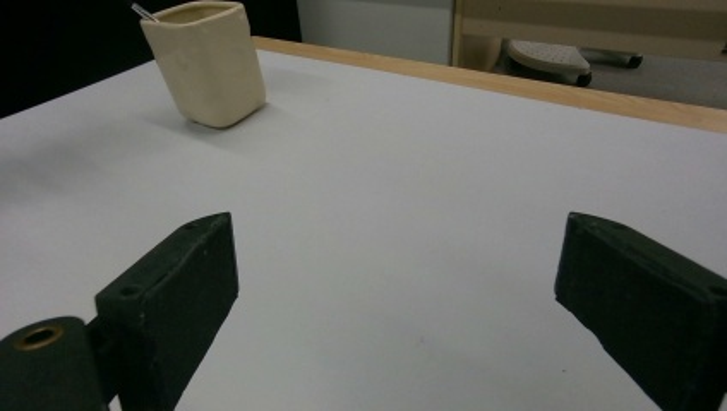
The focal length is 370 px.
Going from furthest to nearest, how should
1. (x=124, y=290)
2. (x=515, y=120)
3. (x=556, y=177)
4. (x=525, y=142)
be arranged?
(x=515, y=120) → (x=525, y=142) → (x=556, y=177) → (x=124, y=290)

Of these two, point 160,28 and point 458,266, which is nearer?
point 458,266

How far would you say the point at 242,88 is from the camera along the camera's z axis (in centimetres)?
38.7

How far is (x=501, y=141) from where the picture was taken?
0.336 metres

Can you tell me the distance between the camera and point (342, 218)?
278 millimetres

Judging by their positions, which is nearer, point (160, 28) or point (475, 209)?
point (475, 209)

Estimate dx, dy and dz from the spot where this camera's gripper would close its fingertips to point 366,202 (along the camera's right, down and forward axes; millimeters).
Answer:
(-6, -8, 176)

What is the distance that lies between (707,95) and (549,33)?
800 mm

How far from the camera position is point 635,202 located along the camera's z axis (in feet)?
0.867

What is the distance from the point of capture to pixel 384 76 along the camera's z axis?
1.532 ft

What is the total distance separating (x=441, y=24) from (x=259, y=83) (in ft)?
3.946

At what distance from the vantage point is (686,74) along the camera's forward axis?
162.9 cm

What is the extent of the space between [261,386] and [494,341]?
0.123 metres

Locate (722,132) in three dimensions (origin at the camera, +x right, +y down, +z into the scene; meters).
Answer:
(0.338, -0.068, 0.348)

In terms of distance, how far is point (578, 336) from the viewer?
0.194 metres

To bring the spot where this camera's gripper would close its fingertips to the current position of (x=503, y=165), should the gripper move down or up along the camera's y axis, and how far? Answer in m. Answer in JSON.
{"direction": "up", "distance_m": 0.040}

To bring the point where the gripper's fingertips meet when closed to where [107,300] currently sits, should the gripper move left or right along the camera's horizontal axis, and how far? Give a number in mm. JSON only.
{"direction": "left", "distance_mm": 50}

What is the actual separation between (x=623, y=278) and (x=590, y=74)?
6.299ft

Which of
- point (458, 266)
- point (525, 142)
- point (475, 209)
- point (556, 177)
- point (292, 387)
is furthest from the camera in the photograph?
point (525, 142)

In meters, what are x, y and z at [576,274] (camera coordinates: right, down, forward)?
(0.051, 0.017, 0.088)

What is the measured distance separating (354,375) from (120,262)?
0.621 feet

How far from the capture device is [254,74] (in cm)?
39.4

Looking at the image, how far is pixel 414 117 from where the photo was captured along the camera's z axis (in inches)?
15.10

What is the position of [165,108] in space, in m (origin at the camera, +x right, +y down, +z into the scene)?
(-0.242, -0.118, 0.455)

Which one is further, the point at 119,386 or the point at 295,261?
the point at 295,261

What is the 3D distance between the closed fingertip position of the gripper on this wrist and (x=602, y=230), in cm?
5.4
